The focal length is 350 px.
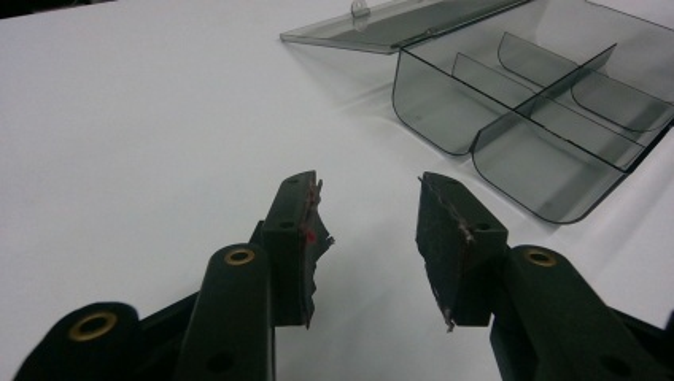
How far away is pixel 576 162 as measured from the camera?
14.1 cm

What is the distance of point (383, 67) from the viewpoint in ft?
0.860

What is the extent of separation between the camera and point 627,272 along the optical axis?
0.504 feet

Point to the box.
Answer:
(542, 119)

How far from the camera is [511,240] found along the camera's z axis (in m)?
0.162

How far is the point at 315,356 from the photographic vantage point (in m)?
0.123

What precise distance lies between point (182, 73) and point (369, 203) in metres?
0.169

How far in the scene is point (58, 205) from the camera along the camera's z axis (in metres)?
0.161

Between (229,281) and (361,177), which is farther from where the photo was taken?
(361,177)

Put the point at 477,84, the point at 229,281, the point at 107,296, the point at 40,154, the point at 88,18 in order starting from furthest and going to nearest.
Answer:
the point at 88,18
the point at 477,84
the point at 40,154
the point at 107,296
the point at 229,281

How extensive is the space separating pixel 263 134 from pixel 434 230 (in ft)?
0.456

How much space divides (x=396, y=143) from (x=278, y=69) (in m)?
0.111

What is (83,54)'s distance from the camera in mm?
251

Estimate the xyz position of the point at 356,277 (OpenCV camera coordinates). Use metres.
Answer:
(0.009, 0.037, 0.145)

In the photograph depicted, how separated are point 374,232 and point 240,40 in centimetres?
20.8

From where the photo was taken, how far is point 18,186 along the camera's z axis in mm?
167

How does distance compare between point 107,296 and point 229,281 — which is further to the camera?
point 107,296

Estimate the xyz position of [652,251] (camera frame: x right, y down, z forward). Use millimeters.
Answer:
(150, 29, 162)
